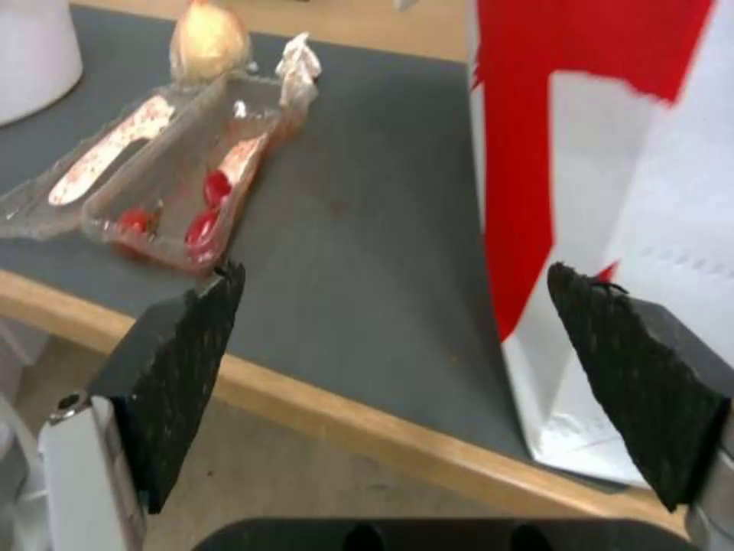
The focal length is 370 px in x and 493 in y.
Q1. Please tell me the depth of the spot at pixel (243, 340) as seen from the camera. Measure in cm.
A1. 23.3

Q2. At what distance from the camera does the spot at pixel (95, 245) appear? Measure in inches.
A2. 11.1

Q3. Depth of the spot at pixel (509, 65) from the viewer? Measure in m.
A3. 0.155

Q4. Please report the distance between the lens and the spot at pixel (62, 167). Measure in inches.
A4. 12.9

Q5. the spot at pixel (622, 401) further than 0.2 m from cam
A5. nope

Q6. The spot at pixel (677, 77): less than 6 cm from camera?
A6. nope

